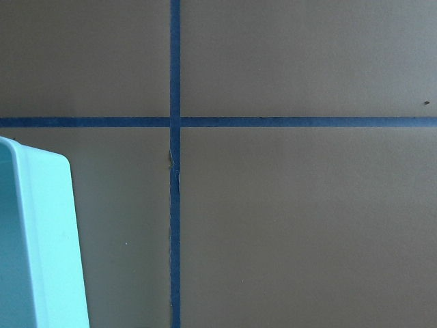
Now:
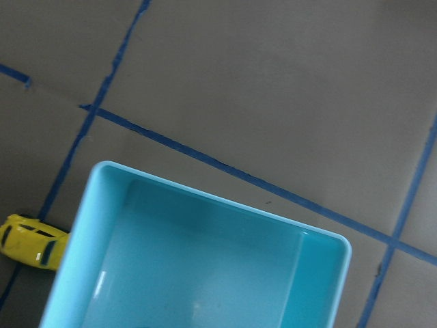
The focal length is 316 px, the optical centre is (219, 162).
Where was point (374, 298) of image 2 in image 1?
[178, 193]
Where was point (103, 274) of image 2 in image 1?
out of view
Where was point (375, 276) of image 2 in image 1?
[169, 169]
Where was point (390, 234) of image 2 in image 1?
[169, 114]
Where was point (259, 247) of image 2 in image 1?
hidden
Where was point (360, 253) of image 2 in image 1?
[142, 151]
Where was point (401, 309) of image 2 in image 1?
[214, 191]
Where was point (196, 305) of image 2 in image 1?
out of view
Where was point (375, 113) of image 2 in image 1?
out of view
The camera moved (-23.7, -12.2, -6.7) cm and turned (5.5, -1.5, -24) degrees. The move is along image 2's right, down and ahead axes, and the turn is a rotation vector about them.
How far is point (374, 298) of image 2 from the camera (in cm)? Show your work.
In image 1: (178, 193)
Lens distortion: small
Corrected for the turn = (178, 193) rotated by (-5.5, 1.5, 24) degrees = (170, 205)
Parallax in x = 170 - 374 = -204 px
Pixels from centre = 170 - 219 = -49 px
Depth = (focal length · move right - pixels from centre · move ahead) / parallax = (316 · (-23.7) - (-49) · (-6.7)) / (-204) = (-7489.2 - 328.3) / (-204) = -7817.5 / (-204) = 38.3 cm
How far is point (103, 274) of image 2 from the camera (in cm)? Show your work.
In image 1: out of view, so can't triangulate
Depth by eye ≈ 37.7 cm
